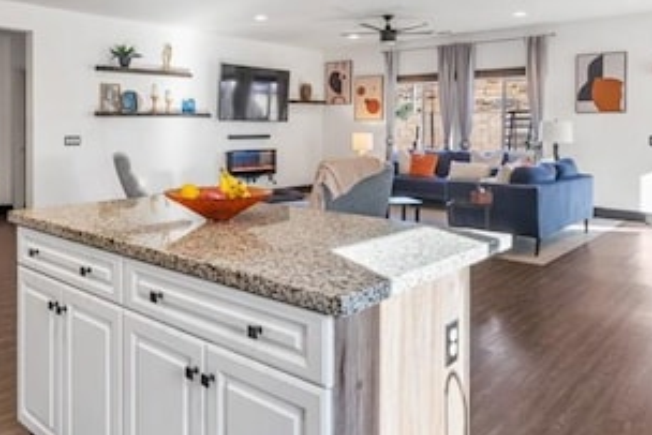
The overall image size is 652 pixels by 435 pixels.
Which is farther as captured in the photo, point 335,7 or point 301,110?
point 301,110

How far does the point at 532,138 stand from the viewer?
892cm

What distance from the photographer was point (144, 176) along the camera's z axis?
8.49 metres

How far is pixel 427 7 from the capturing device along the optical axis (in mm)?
7260

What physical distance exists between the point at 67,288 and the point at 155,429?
25.0 inches

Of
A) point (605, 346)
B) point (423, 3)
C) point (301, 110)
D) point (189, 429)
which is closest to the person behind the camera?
point (189, 429)

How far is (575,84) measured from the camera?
8.61 meters

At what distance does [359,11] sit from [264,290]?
6.74m

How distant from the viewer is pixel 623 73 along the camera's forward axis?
820cm

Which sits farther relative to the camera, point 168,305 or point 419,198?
point 419,198

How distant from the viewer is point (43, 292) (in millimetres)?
2207

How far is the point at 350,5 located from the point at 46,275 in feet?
19.0

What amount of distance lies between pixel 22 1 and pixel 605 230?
296 inches

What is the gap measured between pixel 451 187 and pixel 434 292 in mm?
5714

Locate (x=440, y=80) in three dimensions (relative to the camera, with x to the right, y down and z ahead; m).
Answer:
(1.83, -2.24, 9.80)

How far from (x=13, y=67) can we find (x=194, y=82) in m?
2.54

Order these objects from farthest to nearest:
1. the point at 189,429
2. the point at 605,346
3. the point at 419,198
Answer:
1. the point at 419,198
2. the point at 605,346
3. the point at 189,429

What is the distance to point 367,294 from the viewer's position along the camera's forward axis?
52.2 inches

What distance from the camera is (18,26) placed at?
22.5ft

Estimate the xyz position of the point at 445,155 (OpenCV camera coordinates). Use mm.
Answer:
(1752, -960, 9188)

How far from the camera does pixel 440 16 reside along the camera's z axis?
7845 millimetres

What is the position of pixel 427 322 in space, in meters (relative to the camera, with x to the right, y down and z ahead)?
(0.26, 0.27, 1.65)
